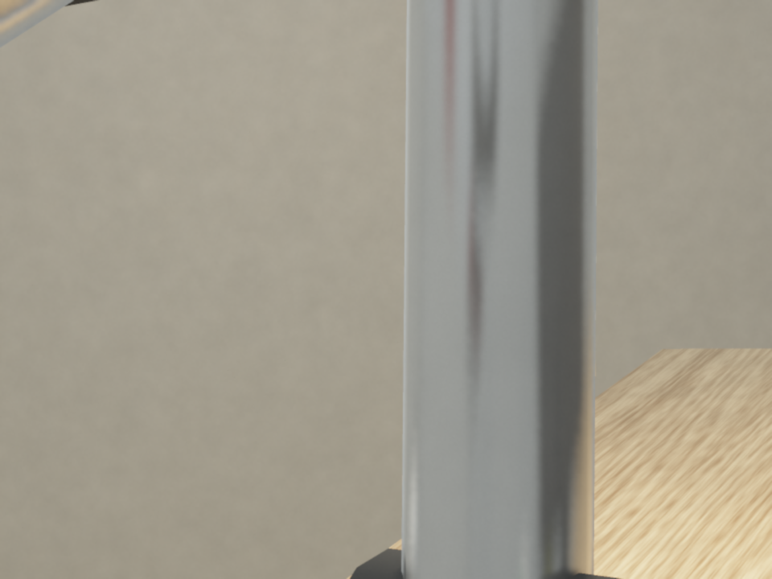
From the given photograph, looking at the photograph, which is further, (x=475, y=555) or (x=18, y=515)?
(x=18, y=515)

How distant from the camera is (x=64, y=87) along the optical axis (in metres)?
2.543

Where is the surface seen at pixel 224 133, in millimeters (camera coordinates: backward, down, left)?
(-2596, -278, 288)

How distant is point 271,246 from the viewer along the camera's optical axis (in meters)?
2.640

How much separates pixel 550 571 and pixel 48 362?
2.212 meters

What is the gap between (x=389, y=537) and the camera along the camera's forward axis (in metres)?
2.759

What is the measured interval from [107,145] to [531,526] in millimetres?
2164

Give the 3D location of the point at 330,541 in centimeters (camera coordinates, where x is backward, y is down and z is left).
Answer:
(-274.3, 47.5, 10.5)

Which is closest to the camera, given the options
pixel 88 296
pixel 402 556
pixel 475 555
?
pixel 475 555

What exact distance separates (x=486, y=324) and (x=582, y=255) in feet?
0.147

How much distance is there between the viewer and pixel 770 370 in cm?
154.9

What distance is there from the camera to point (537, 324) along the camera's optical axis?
1.652ft

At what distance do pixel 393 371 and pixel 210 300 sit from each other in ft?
1.200

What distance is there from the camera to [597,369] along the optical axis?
2768 mm

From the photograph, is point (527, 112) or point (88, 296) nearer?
point (527, 112)

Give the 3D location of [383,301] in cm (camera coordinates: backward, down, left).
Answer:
(-268.7, 2.3, 0.4)

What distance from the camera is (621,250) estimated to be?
107.80 inches

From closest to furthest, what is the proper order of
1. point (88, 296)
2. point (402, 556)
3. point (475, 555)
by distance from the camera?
point (475, 555)
point (402, 556)
point (88, 296)

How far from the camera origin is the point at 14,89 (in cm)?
253.1

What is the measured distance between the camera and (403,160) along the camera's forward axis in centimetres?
265.1

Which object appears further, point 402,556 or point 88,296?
point 88,296

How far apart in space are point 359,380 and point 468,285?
2.207 m
